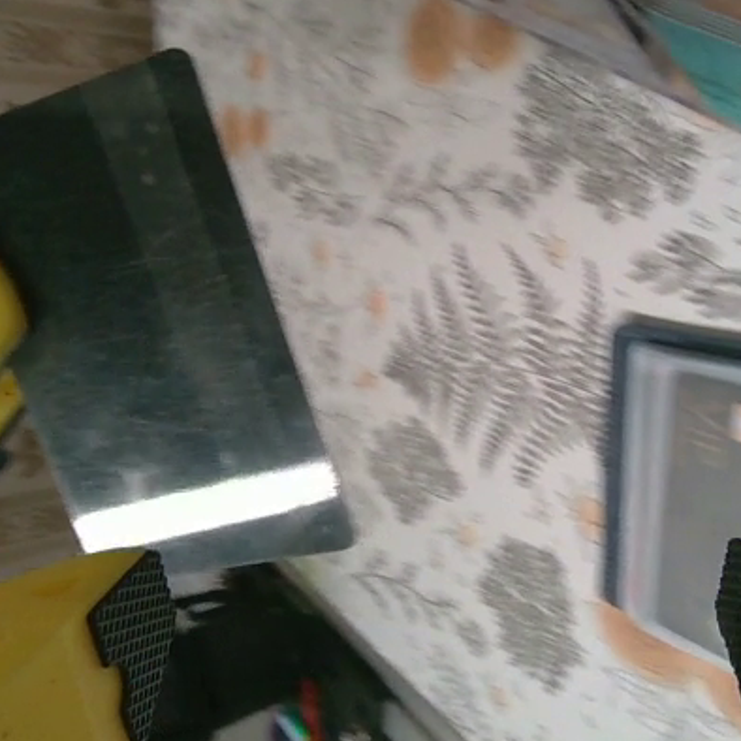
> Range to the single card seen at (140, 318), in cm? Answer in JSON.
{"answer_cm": 12.1}
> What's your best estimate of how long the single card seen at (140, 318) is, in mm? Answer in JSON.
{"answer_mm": 83}
